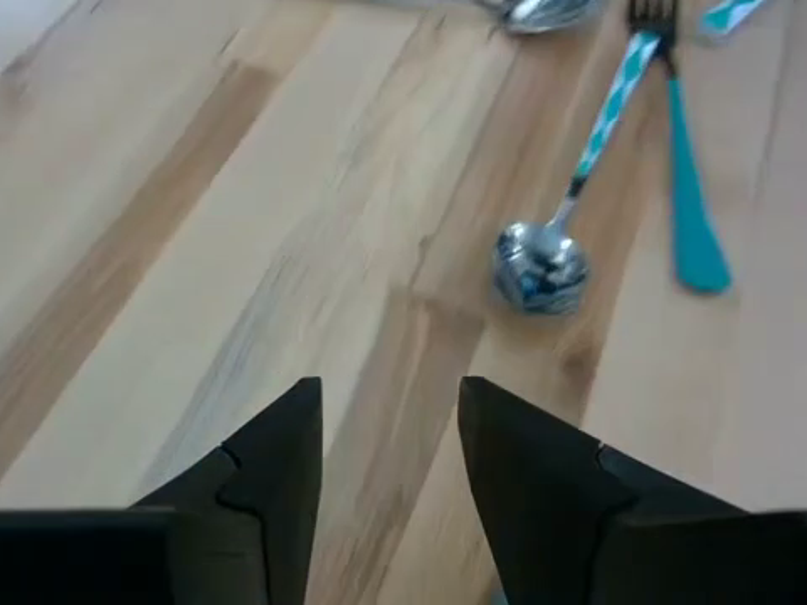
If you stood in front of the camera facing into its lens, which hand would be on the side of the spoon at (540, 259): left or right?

left

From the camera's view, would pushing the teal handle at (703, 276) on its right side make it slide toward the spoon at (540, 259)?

yes

